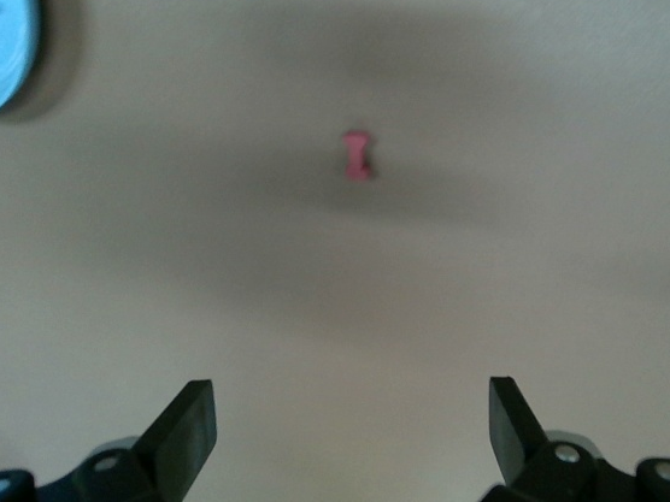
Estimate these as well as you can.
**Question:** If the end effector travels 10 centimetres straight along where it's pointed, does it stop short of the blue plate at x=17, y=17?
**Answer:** Yes.

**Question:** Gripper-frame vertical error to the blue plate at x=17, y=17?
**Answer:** Up: 17.6 centimetres.

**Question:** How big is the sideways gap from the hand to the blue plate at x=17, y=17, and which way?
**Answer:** Left: 23.8 centimetres.

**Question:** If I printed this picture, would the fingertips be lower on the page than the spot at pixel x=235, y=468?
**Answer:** No.

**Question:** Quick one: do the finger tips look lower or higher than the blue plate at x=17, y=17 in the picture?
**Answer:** Lower.

